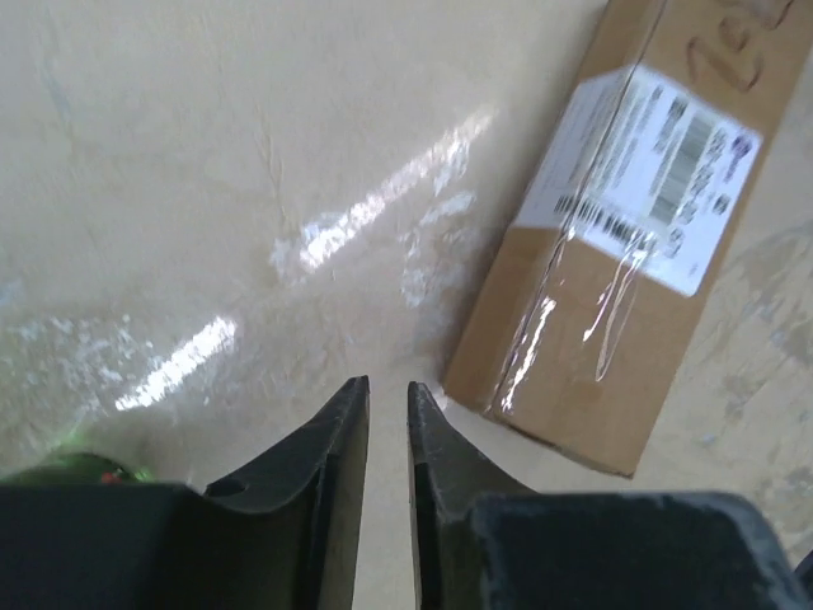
### Is the label at <658, 172> too wide for fingers limited to a 20 cm opening?
(1) No (2) Yes
(1)

### If someone slid the label at <658, 172> over to the box at <577, 337>, would it travel up or down in the frame?
(1) down (2) up
(1)

